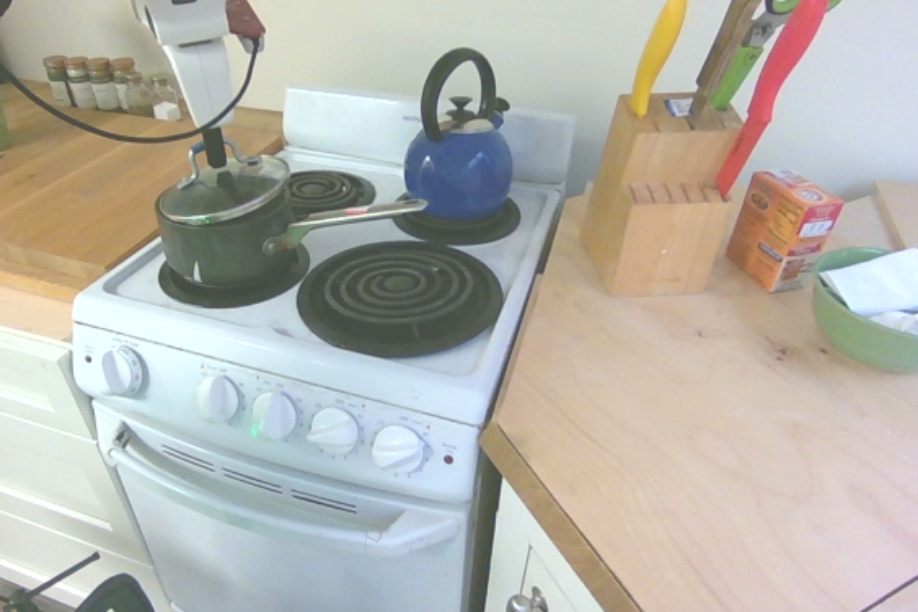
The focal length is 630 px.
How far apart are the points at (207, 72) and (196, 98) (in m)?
0.026
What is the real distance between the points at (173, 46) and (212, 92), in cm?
4.9
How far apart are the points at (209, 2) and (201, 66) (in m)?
0.056
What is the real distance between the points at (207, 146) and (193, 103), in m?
0.127
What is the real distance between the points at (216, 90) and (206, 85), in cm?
0.9
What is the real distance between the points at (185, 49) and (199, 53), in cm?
1.3
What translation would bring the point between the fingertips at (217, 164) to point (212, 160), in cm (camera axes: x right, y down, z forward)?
-0.1, -0.1, -1.5
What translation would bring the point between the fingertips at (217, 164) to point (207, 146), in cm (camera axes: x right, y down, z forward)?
-0.2, -1.4, -3.3
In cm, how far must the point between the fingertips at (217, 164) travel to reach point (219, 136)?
4.5
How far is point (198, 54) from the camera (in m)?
0.560
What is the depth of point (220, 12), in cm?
55.6
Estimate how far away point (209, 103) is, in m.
0.581
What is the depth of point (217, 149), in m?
0.709
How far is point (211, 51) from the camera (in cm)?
56.3
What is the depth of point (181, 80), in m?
0.562
